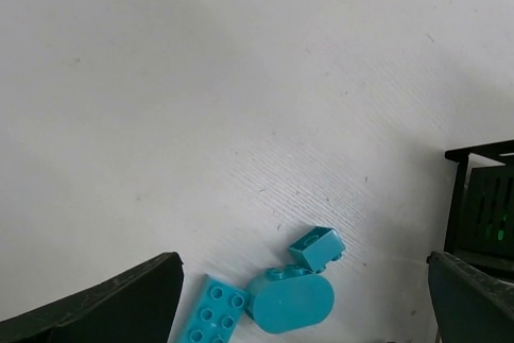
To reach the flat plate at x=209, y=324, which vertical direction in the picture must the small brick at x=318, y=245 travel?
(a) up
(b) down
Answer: (b)
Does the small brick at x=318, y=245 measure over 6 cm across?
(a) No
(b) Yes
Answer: (a)
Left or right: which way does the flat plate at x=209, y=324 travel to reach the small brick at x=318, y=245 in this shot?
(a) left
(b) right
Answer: (b)
